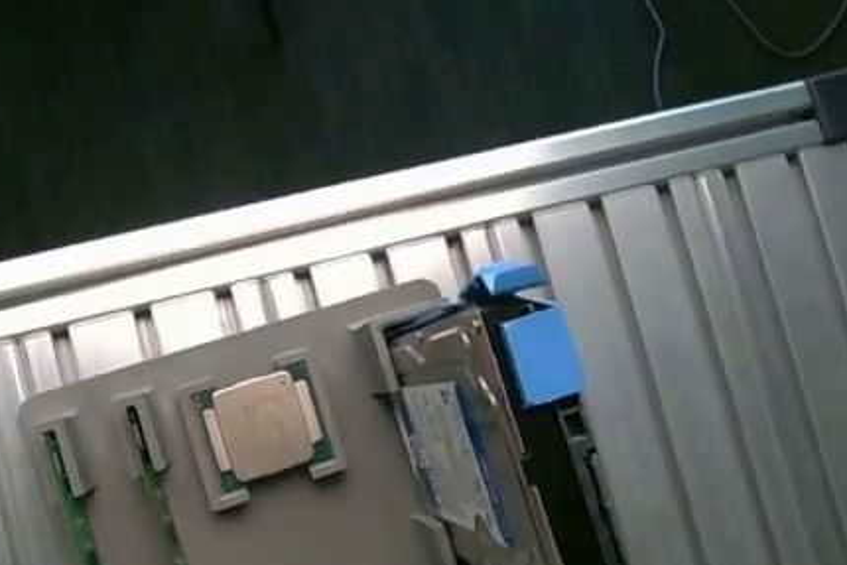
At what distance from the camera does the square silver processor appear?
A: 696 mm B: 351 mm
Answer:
B
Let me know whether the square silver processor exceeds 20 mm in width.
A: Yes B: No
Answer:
A
